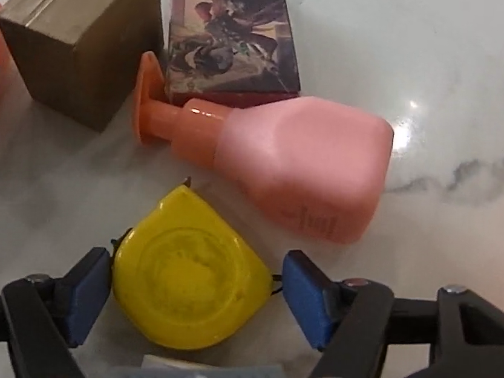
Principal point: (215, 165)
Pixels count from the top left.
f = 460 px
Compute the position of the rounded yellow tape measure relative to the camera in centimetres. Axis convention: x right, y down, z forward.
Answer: (-0.2, 3.9, 13.8)
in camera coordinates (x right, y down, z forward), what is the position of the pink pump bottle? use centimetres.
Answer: (3.1, 0.1, 15.2)
